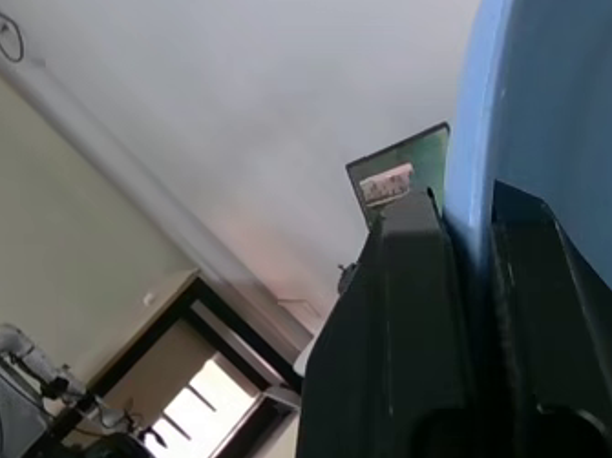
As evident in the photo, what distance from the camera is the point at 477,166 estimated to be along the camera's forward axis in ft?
0.258

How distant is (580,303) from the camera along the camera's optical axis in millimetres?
69

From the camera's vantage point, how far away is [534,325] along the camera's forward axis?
0.068 m

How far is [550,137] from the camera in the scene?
0.119m

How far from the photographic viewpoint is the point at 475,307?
0.078 metres

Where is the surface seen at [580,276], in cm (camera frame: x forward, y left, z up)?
(7.2, -2.8, -0.5)

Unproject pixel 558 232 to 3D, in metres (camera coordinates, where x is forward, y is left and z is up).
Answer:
(0.077, -0.028, 0.000)

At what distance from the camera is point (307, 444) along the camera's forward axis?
0.215 ft

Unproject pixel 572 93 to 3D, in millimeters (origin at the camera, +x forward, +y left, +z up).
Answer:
(123, -47, 24)

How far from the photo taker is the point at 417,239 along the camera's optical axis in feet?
0.255

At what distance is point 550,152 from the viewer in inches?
4.70

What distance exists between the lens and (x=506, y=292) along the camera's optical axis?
7.1 cm
